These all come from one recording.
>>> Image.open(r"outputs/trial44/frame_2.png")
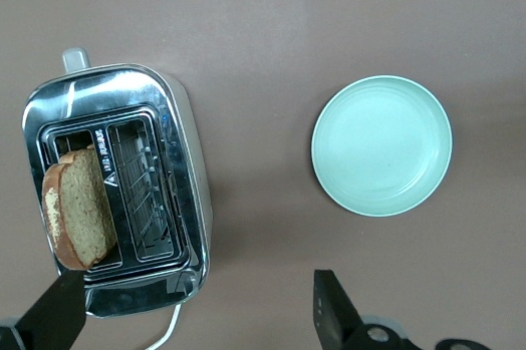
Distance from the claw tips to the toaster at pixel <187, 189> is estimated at 21.8 centimeters.
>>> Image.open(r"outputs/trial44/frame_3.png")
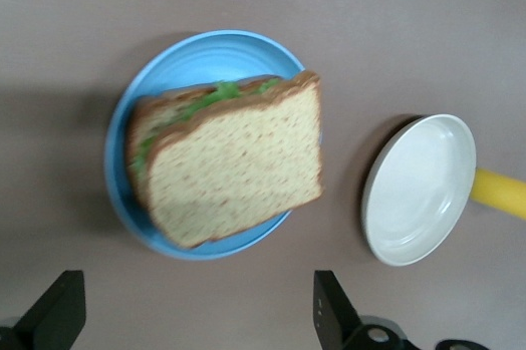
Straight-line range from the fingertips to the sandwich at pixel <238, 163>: 10.9 centimeters.
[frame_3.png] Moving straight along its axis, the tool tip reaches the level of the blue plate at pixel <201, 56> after 16.1 centimeters.
